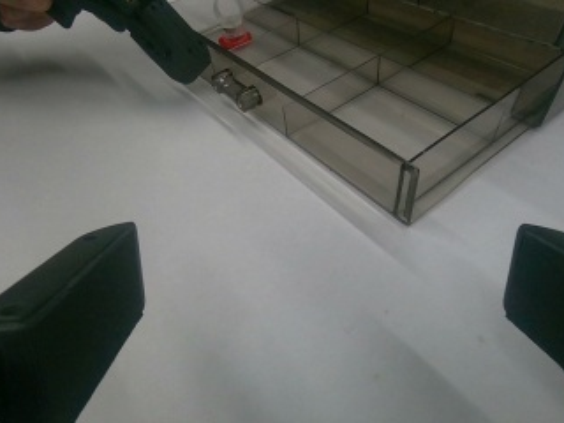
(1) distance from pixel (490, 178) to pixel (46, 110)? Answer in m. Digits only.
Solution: 0.250
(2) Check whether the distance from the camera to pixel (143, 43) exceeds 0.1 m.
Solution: yes
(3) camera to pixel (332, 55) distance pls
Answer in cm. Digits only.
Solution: 25.1
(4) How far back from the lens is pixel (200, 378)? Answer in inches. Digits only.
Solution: 4.7
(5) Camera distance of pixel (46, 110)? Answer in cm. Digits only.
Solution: 23.3
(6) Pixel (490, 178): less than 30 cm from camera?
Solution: yes
